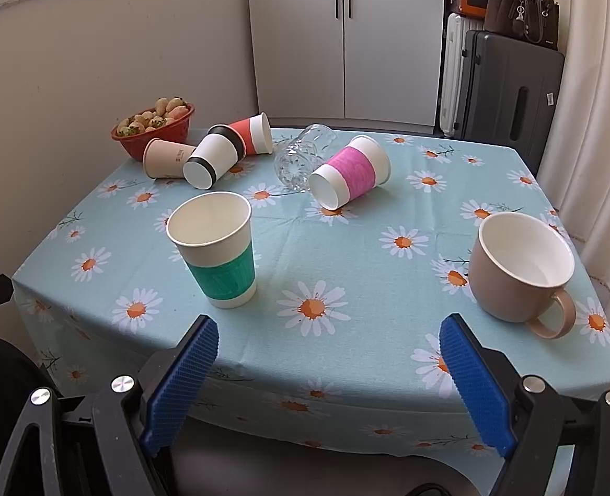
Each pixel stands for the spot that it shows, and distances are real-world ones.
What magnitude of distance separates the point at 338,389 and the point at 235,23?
170.6 cm

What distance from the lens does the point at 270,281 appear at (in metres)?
0.329

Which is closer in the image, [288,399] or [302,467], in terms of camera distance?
[288,399]

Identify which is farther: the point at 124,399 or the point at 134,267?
the point at 134,267

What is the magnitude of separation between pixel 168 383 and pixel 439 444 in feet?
1.099

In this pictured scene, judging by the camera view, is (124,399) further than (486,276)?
No

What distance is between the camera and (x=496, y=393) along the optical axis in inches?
2.65

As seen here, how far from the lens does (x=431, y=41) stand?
127.5 centimetres

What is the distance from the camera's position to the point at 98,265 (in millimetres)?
366

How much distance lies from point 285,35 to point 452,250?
1602mm

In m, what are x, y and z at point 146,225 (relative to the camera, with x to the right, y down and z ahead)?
(-0.229, -0.030, 0.421)

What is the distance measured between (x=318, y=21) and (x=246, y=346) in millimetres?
1651

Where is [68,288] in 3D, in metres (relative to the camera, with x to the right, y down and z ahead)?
(-0.310, 0.056, 0.335)

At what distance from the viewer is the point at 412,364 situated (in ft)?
0.801

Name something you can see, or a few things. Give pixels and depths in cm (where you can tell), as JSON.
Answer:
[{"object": "green-sleeved paper cup", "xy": [218, 249], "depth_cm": 24.7}, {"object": "red-banded cup", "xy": [255, 134], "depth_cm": 50.7}, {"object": "plain tan cup", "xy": [166, 158], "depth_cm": 47.7}, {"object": "clear glass", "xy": [302, 156]}, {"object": "pink-sleeved cup", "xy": [350, 179], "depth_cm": 38.4}, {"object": "black-banded cup", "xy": [216, 158], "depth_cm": 45.8}]

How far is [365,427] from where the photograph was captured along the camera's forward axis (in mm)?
284

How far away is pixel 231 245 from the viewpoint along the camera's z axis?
0.252 metres

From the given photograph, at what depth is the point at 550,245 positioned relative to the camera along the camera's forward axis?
252 mm
